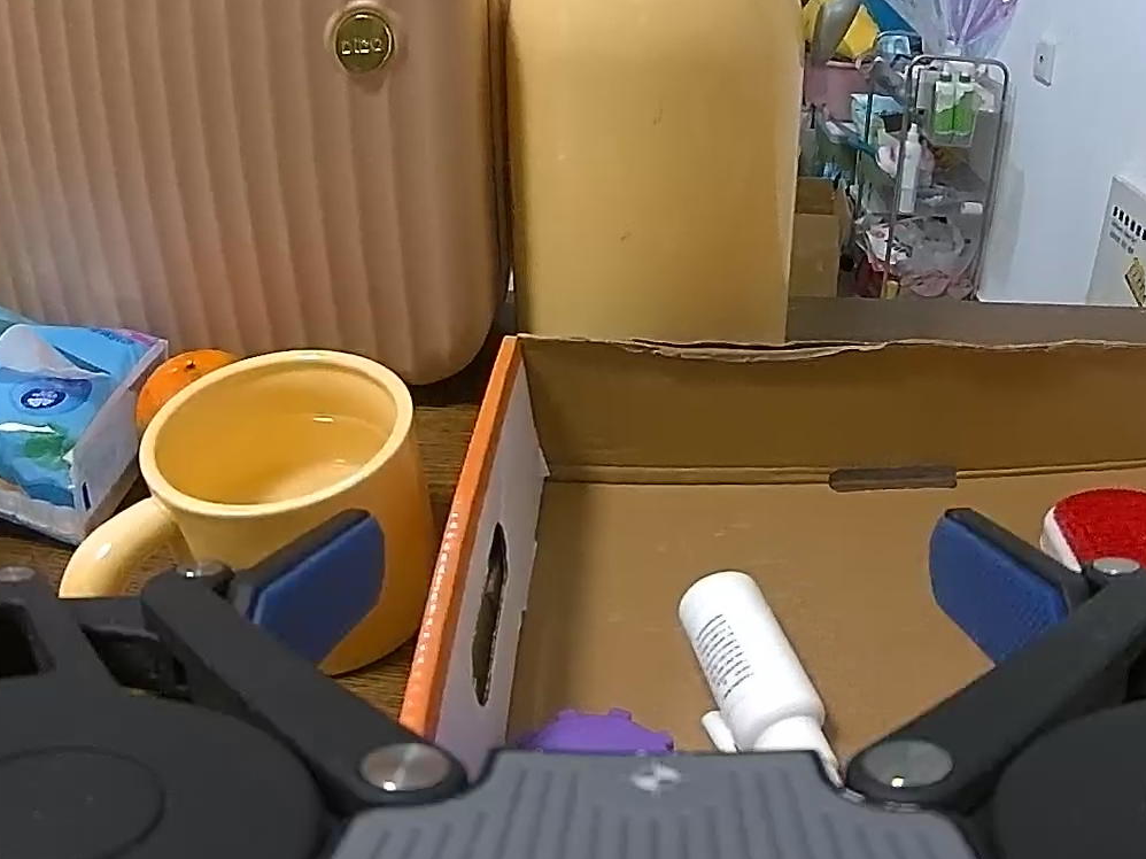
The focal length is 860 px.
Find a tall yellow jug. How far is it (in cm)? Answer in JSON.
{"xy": [658, 80], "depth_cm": 34.5}
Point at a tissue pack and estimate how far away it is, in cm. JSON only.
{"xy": [9, 391], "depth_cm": 28.1}
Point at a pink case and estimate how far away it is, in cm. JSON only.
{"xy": [216, 126], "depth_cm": 33.6}
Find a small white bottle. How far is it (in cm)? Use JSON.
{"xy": [750, 660], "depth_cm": 24.0}
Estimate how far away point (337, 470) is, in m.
0.301
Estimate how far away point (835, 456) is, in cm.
35.7
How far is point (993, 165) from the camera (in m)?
1.944
